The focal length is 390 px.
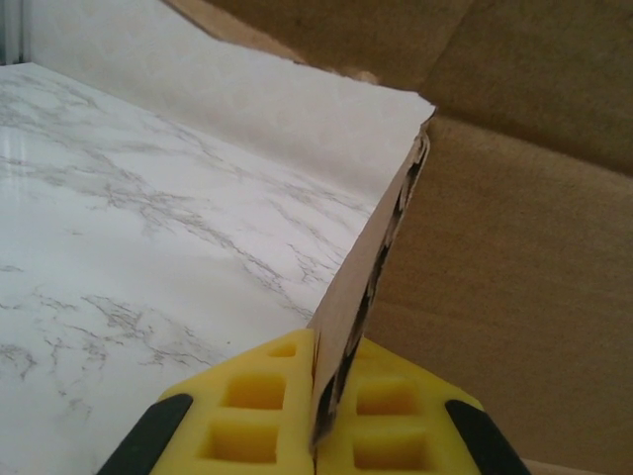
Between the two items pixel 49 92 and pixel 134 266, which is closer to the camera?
pixel 134 266

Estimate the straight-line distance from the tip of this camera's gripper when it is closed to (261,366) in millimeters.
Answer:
24

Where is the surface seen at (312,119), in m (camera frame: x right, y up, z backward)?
(-0.004, 0.162, -0.538)

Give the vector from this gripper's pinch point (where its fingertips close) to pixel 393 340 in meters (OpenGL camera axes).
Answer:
(0.020, 0.001, -0.009)

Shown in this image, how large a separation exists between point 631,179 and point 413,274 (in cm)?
4.6

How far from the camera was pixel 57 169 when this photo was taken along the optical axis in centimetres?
34.0

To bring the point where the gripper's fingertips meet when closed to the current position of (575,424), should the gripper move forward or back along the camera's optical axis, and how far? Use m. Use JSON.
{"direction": "forward", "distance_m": 0.039}

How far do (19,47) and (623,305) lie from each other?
27.56 inches

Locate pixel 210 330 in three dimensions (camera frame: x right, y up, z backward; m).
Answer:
(-0.071, -0.063, -0.261)

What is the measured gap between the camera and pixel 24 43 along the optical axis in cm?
52.6

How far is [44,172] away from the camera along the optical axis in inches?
12.95

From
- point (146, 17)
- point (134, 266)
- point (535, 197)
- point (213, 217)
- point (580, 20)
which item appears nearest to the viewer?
point (580, 20)

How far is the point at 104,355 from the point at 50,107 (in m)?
0.344

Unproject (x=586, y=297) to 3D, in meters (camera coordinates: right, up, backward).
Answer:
(0.068, -0.015, -0.096)

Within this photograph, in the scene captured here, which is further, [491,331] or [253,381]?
[491,331]

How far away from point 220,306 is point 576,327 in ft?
0.748

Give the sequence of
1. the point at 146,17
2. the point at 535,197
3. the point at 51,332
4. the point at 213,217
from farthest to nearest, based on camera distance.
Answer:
the point at 146,17 → the point at 213,217 → the point at 51,332 → the point at 535,197

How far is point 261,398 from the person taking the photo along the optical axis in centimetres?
7.3

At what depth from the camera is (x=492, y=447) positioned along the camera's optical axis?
2.08 inches

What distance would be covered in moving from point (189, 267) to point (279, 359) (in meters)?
0.244

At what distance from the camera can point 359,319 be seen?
5.9 cm

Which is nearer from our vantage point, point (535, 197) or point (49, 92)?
point (535, 197)

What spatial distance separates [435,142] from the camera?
0.222 ft

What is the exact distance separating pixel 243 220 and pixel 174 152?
13.7 cm

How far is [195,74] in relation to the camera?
0.528m

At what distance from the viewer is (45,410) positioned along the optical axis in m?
0.185

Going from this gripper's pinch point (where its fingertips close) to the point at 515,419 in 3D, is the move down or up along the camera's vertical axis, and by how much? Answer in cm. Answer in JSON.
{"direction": "down", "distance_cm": 3.3}
